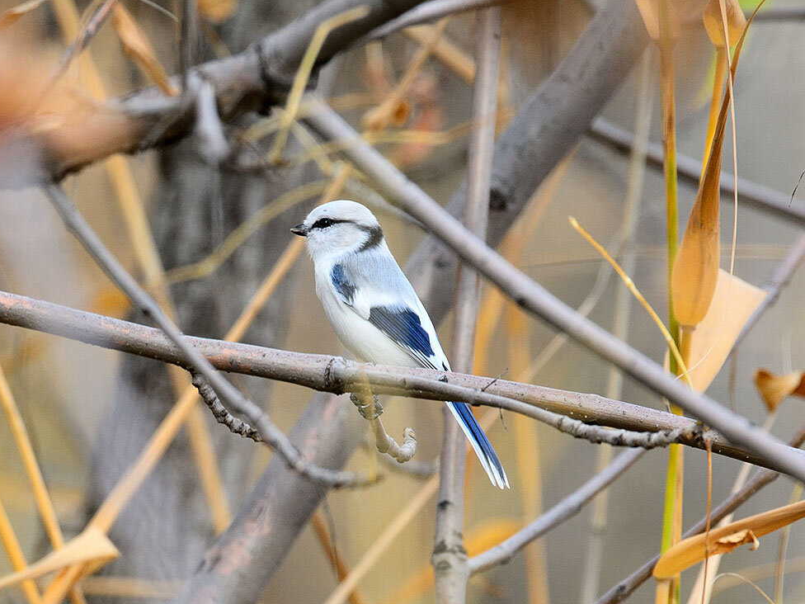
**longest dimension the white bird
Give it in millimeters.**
137

